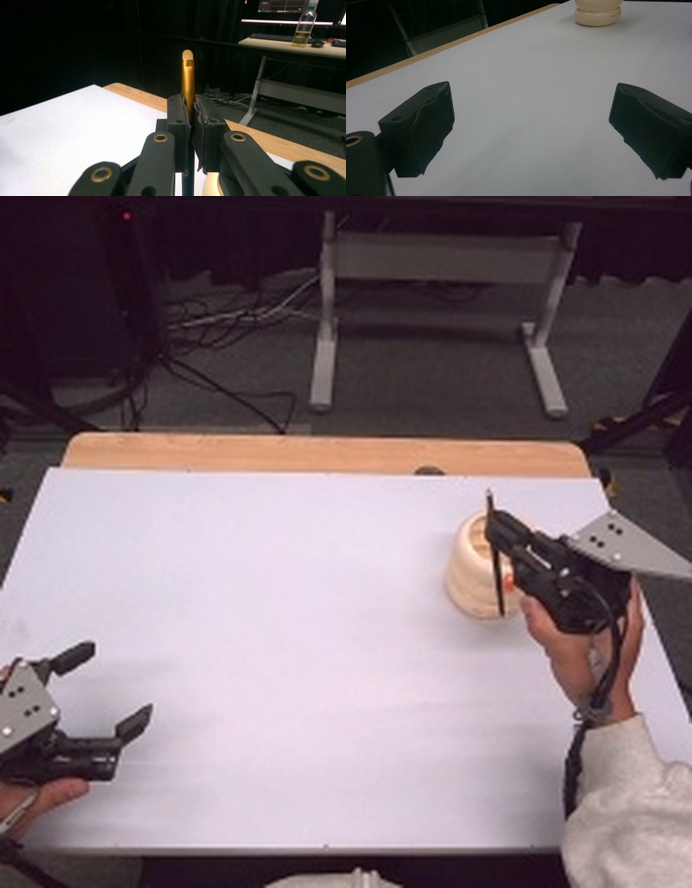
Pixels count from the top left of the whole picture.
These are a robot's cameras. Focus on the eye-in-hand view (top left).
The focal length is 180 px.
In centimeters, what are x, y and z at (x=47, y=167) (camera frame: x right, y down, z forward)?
(-22.9, 12.7, 32.0)

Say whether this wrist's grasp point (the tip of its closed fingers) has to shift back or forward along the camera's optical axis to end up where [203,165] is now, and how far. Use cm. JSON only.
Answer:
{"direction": "back", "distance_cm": 3.0}

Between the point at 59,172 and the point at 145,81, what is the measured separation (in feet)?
4.540

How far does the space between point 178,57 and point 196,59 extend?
16.2 centimetres

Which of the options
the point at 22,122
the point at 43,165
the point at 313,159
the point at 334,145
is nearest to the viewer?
the point at 43,165

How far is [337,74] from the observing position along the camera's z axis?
4.714 ft

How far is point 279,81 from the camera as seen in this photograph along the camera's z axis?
1.658 metres

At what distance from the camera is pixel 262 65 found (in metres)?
1.452

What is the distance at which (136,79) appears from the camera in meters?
1.615

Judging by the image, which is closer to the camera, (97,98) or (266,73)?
(97,98)

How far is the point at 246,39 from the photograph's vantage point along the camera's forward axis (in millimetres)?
1264

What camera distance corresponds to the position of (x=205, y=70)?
1.937m

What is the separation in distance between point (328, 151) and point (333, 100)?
378 millimetres

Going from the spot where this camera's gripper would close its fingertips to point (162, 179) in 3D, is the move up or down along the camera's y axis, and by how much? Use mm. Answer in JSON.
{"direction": "down", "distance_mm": 16}

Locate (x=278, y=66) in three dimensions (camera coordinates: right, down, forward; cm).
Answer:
(98.2, -29.2, 163.5)

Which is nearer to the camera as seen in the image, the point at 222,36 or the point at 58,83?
the point at 58,83

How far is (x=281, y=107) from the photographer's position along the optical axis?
1847 millimetres

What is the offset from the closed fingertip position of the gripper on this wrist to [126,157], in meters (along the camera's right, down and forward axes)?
(-0.099, 0.112, 0.236)

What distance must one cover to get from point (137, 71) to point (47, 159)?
131.1cm

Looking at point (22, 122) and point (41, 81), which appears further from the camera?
point (41, 81)

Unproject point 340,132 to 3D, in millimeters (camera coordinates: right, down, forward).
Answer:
(1409, 292, 1486)

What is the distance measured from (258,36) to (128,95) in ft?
3.788

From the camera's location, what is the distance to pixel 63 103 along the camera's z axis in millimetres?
532

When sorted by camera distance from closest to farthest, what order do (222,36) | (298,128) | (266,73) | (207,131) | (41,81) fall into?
(207,131) < (41,81) < (298,128) < (266,73) < (222,36)

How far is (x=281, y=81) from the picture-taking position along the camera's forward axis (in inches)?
59.57

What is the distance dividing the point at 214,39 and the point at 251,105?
86.0 centimetres

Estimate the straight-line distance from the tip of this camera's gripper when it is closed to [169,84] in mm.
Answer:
1659
